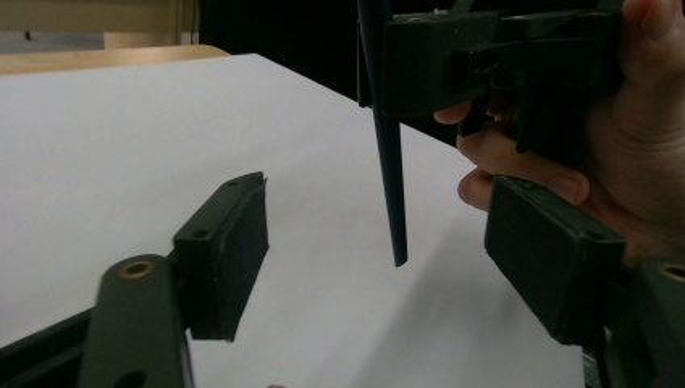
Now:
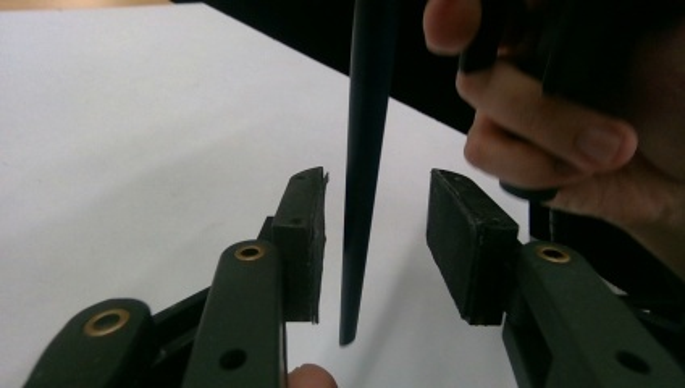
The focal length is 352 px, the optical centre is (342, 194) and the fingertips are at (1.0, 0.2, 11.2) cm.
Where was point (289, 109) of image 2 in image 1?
[331, 147]
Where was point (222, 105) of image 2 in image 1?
[273, 145]
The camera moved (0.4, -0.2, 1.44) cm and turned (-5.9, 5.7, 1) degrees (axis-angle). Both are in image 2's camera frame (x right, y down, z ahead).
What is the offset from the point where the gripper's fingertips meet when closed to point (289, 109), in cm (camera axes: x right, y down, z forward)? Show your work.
Match in image 1: (331, 147)
Lens distortion: small
Without the rotation = (331, 147) rotated by (5.9, -5.7, -1) degrees = (294, 109)
Shift in x = 294 - 289 = 5 px, too small to triangulate
Depth by eye ≈ 34.6 cm
Right of the camera = (x - centre x) · depth / focal length = (289 - 342) · 34.6 / 352 = -5.2 cm
Down from the camera = (y - centre y) · depth / focal length = (109 - 194) · 34.6 / 352 = -8.4 cm
Offset = (right, down, depth) - fingertips = (-5.2, -8.4, 34.6) - (1.0, 0.2, 11.2) = (-6.2, -8.6, 23.4) cm
Between the fingers? no
